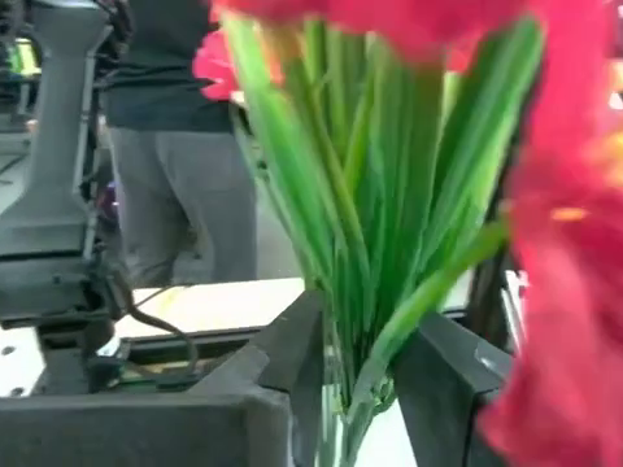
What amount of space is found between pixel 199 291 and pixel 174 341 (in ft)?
0.363

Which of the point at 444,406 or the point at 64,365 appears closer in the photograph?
the point at 444,406

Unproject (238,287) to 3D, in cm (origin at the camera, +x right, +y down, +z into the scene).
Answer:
(-8.7, 6.4, 50.2)

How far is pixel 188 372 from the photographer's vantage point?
13.79 inches

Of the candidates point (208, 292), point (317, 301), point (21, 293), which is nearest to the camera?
point (317, 301)

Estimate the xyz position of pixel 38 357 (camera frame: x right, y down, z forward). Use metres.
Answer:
(-0.239, 0.108, 0.366)

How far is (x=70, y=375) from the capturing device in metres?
0.325

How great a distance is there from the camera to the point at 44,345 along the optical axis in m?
0.314

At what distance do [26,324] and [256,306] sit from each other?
0.709ft

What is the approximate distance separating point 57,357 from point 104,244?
0.097 meters

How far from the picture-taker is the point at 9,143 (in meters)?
4.055

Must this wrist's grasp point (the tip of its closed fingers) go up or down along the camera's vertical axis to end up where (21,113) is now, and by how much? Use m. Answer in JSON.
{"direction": "up", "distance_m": 1.147}

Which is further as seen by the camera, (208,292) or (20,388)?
(208,292)

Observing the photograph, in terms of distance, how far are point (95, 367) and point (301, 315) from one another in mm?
313

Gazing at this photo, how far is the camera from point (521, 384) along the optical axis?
0.049m

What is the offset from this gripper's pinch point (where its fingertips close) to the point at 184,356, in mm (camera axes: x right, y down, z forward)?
(-124, 89, 263)

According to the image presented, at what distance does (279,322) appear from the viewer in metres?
0.084

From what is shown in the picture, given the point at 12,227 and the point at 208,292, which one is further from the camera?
the point at 208,292

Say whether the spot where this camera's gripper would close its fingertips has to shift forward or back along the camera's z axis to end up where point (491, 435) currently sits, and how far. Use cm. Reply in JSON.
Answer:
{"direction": "back", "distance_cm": 5.5}

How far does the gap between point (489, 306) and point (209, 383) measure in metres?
0.362

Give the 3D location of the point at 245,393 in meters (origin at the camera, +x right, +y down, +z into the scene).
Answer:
(-0.009, 0.022, 0.057)

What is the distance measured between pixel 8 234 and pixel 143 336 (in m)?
0.150

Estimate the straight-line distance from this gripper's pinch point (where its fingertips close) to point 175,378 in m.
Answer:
0.286

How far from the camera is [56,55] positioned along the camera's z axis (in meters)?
0.356

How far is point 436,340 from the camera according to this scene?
0.076 metres

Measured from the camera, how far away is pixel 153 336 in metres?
0.389

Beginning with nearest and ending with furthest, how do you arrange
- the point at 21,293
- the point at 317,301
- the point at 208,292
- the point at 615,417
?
the point at 615,417 < the point at 317,301 < the point at 21,293 < the point at 208,292
